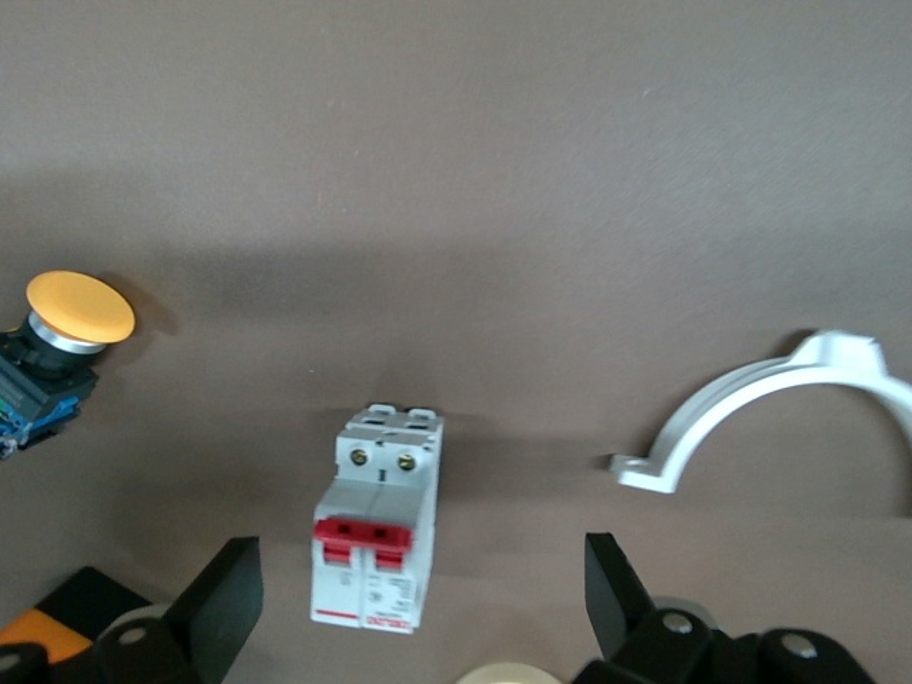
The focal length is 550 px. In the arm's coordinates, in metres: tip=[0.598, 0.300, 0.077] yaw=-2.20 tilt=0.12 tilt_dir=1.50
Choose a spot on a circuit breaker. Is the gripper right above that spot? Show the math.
Circuit breaker: pixel (375, 513)
Spot straight below the gripper: (450, 448)
Offset right in the picture ≈ -0.020 m
Offset up in the picture ≈ -0.002 m
Picture right, in the arm's axes = (cos(yaw), sin(yaw)) = (cos(-2.20), sin(-2.20)) = (-0.589, -0.808)
Picture up, in the arm's axes = (-sin(yaw), cos(yaw)) = (0.808, -0.589)
Move = offset right × picture right + offset up × picture up = -0.020 × (-0.589, -0.808) + (-0.002) × (0.808, -0.589) = (0.010, 0.017) m
New position = tip + move = (0.598, 0.300) + (0.010, 0.017) = (0.608, 0.317) m
Length of the move = √(0.010² + 0.017²) = 0.01972 m
Lined up (within 0.02 m)? 0.01972 < 0.02, so yes
